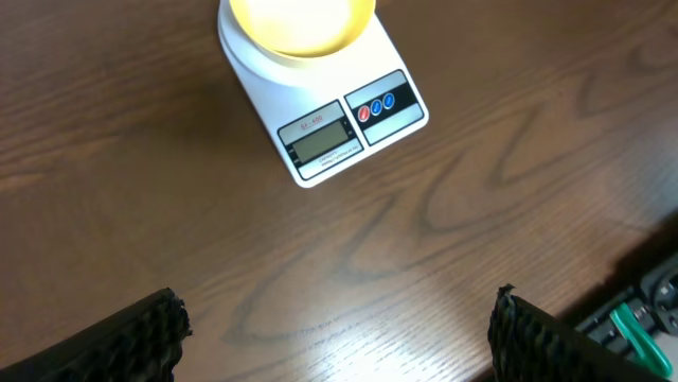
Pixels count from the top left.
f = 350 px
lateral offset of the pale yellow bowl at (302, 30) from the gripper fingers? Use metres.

About 0.037 metres left, I think.

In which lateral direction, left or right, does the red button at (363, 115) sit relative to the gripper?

Right, no doubt.

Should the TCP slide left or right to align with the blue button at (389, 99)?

Right, that's it.

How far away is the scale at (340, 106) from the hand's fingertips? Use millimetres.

I estimate 265 millimetres.

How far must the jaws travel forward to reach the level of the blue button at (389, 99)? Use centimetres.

Approx. 27.8 centimetres.

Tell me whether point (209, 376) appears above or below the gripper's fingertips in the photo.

In the photo, point (209, 376) is below the gripper's fingertips.

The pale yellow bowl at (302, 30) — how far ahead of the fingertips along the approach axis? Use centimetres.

28.1 centimetres in the pointing direction.

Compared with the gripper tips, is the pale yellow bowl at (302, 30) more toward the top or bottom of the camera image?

The pale yellow bowl at (302, 30) is closer to the top edge than the gripper tips.

